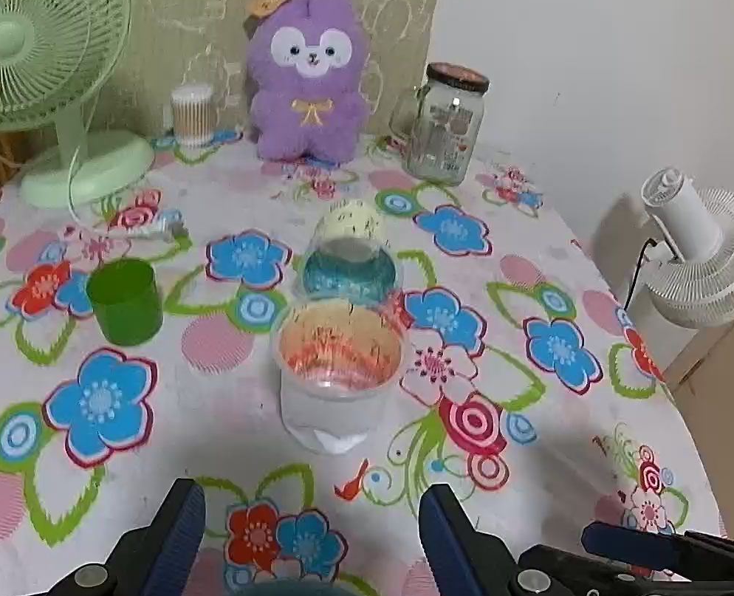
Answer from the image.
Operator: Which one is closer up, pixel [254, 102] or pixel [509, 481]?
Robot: pixel [509, 481]
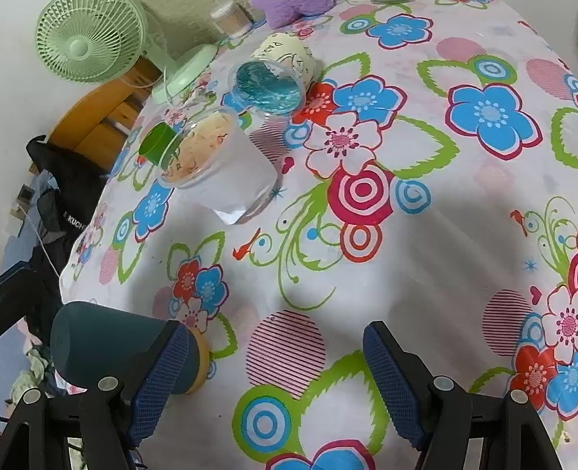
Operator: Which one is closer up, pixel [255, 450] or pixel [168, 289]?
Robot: pixel [255, 450]
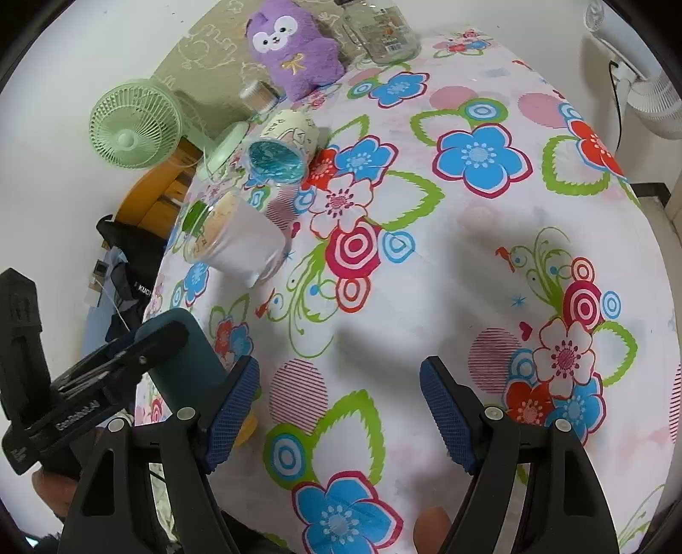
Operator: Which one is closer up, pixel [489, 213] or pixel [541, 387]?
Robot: pixel [541, 387]
